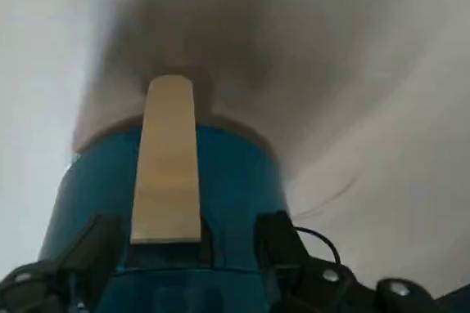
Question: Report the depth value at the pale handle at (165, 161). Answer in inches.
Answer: 7.0 in

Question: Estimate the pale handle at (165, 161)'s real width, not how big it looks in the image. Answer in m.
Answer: 0.034 m

